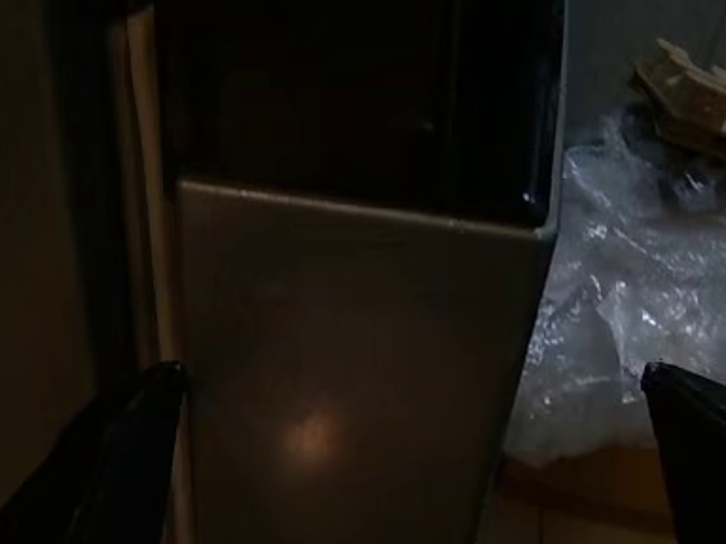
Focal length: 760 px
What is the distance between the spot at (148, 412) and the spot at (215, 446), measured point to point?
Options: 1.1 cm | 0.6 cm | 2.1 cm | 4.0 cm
2.1 cm
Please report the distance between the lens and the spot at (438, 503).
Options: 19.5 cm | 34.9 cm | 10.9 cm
10.9 cm
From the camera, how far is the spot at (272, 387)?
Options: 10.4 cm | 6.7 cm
10.4 cm
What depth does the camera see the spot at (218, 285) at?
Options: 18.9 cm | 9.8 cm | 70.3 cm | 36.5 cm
9.8 cm
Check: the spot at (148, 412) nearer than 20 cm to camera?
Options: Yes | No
Yes
